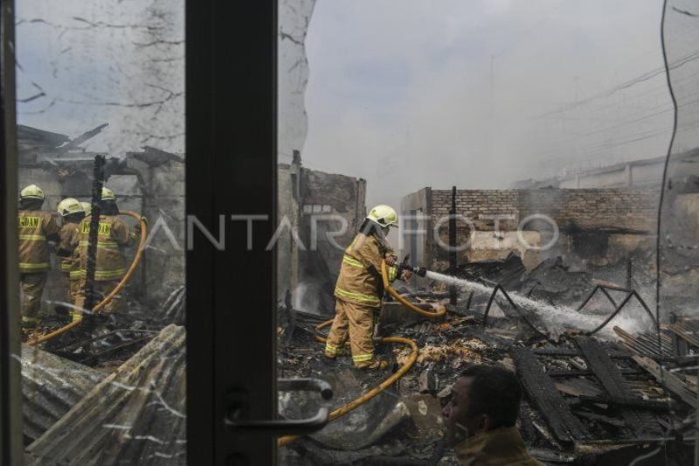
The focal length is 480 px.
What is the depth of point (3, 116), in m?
1.632
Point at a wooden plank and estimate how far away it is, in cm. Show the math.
Position in the image: (616, 386)
Edge pixels: (581, 337), (650, 434)
Span in pixels = √((650 − 581)² + (434 − 337)²) = 119 px
True span ≈ 106.9 cm
Depth = focal length × true span ÷ span in pixels = 480 × 106.9 ÷ 119 = 431.2 cm
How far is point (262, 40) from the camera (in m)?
1.643
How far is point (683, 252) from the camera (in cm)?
191.4
